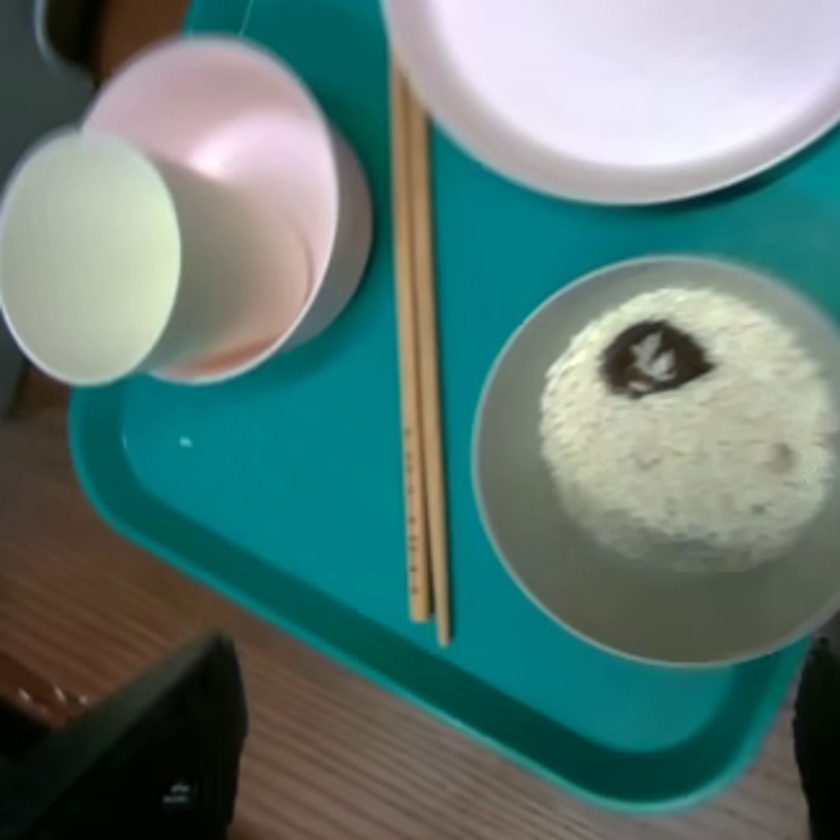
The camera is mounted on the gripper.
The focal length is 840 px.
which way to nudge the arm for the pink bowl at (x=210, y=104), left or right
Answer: left
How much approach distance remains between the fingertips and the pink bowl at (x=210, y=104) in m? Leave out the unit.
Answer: 0.262
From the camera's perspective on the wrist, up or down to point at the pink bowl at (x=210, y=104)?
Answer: up
